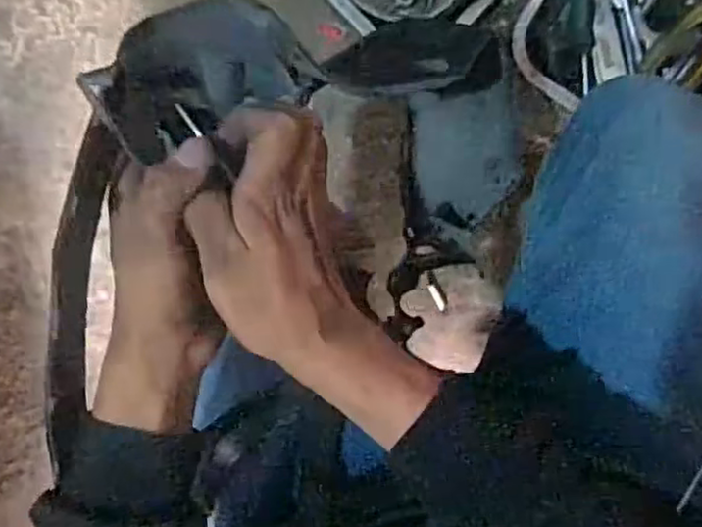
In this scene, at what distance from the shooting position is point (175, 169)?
0.333 m

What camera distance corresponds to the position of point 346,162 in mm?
764

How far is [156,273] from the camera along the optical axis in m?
0.338

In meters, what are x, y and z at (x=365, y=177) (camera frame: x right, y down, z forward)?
(0.021, -0.086, 0.764)

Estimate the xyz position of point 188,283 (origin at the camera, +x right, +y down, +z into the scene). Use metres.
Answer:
(-0.076, 0.013, 0.346)

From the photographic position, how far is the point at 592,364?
1.579 feet

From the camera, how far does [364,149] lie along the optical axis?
0.758 metres

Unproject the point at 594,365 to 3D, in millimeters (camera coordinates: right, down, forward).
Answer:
(181, 77, 480)

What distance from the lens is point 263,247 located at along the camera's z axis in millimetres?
338

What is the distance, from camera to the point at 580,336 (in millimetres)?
491

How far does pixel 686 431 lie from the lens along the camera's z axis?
0.446 metres

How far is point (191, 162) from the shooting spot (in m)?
0.339
